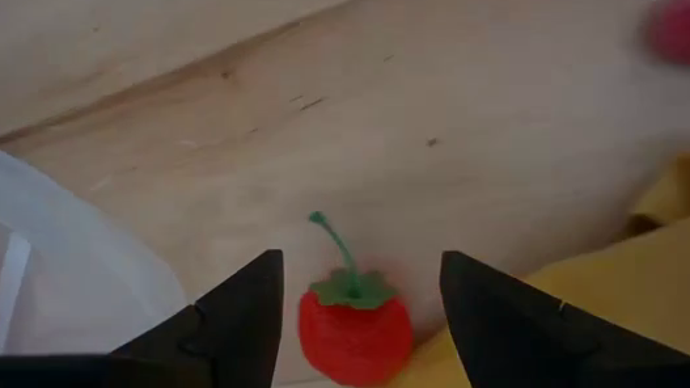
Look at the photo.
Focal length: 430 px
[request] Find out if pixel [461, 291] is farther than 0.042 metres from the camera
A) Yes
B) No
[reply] A) Yes
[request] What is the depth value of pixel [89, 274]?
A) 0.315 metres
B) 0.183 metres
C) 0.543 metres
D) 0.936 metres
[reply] B) 0.183 metres
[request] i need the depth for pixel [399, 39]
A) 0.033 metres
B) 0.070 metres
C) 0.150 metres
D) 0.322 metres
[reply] C) 0.150 metres
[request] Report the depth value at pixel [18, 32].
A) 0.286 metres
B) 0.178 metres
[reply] B) 0.178 metres
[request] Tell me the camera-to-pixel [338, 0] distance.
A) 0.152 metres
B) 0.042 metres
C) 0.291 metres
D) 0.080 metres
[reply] A) 0.152 metres
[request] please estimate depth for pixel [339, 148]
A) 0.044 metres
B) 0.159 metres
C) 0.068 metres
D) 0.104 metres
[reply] B) 0.159 metres
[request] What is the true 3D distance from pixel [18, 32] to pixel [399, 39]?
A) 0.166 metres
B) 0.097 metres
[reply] A) 0.166 metres
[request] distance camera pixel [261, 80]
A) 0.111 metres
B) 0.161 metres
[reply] B) 0.161 metres
